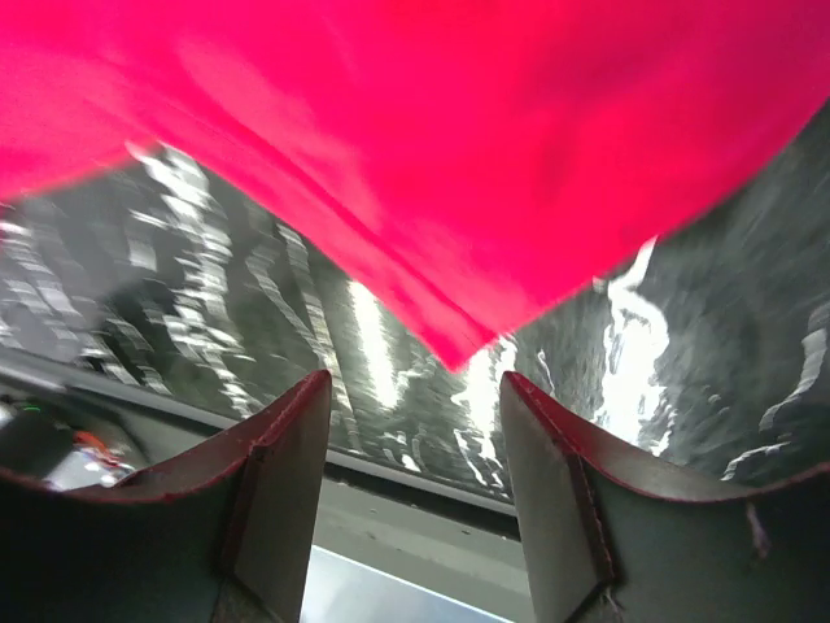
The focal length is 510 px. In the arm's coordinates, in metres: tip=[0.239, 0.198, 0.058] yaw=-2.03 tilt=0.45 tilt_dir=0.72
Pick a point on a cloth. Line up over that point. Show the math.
Cloth: pixel (476, 155)
Going straight down, the gripper lands at: (469, 293)
Gap right in the picture ≈ -0.001 m
Gap up in the picture ≈ 0.051 m
Picture right, in the arm's axes = (cos(yaw), sin(yaw)) = (cos(-2.03), sin(-2.03)) = (-0.443, -0.896)
Picture up, in the arm's axes = (-sin(yaw), cos(yaw)) = (0.896, -0.443)
Move = gap right × picture right + gap up × picture up = -0.001 × (-0.443, -0.896) + 0.051 × (0.896, -0.443) = (0.046, -0.022) m
Target = tip + move = (0.239, 0.198) + (0.046, -0.022) = (0.285, 0.176) m
Distance to move = √(0.046² + (-0.022)²) = 0.051 m
Lined up to begin with (within 0.02 m)? 0.051 ≥ 0.02, so no
